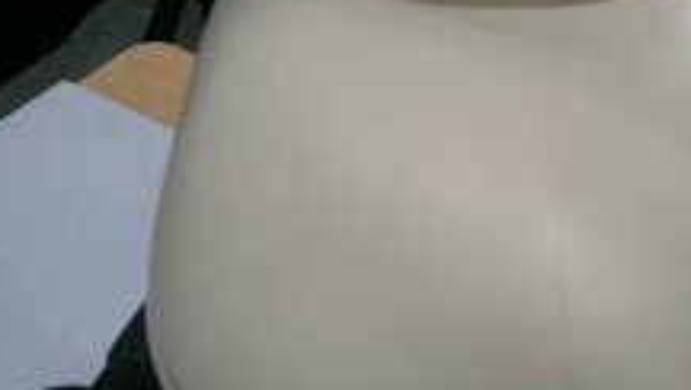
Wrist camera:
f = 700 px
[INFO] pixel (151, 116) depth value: 45 cm.
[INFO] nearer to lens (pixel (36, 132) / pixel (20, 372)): Pixel (20, 372).
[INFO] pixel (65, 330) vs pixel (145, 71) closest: Pixel (65, 330).
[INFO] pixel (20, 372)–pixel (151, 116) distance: 19 cm.
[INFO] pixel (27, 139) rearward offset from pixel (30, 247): 6 cm.
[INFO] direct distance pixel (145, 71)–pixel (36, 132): 9 cm.
